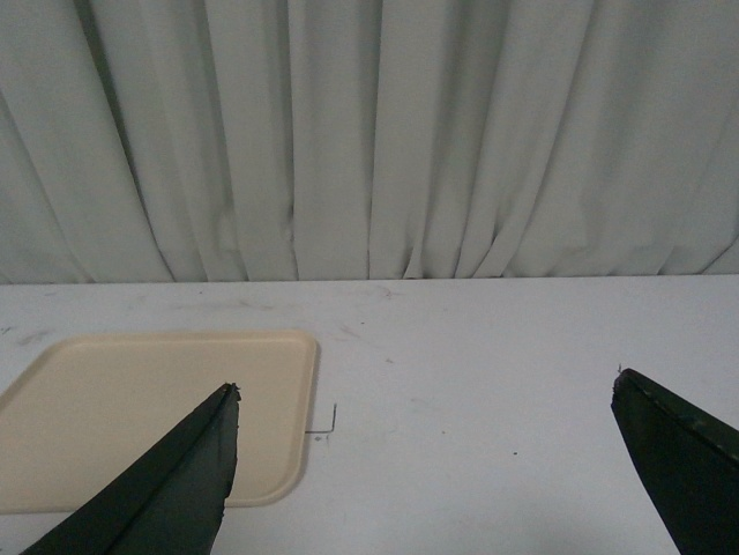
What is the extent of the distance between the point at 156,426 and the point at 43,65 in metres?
0.391

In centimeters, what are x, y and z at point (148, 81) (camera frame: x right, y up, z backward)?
(-24.1, 21.9, -49.5)

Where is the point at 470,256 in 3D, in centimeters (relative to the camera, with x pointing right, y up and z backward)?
(13.8, 3.7, -63.4)

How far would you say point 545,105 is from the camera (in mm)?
500

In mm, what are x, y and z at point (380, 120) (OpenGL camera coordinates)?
(12, 180, -509)

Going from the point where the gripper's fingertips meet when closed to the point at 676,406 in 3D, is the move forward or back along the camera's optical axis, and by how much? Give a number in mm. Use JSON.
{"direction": "back", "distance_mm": 17}

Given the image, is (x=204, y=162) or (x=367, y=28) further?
(x=204, y=162)

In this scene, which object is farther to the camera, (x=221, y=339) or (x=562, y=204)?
(x=562, y=204)

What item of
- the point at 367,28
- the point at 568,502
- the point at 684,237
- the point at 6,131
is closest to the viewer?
the point at 568,502

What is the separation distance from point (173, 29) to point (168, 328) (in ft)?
1.098

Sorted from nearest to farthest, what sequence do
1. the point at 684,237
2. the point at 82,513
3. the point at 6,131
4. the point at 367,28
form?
the point at 82,513
the point at 367,28
the point at 6,131
the point at 684,237

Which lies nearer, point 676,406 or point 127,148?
point 676,406

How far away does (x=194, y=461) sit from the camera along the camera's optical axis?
7.8 centimetres

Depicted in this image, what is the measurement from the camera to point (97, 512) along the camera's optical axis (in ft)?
0.211

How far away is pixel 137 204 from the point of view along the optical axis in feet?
1.913

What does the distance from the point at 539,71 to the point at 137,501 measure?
0.528m

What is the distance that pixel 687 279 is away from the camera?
66.1cm

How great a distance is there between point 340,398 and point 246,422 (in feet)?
0.305

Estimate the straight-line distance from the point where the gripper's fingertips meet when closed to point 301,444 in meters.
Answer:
0.334

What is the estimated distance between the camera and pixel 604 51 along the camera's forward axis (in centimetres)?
47.7

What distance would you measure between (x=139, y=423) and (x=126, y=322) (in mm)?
192

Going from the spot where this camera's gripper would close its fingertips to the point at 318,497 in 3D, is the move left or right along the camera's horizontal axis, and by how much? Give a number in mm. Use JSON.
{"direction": "left", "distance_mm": 50}

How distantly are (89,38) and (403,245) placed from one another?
424mm

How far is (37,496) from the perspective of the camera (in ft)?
1.210

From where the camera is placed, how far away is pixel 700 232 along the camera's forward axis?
2.023ft

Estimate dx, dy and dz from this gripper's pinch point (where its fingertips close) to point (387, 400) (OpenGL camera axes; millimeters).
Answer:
(10, -95, -360)

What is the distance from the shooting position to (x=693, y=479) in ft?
0.255
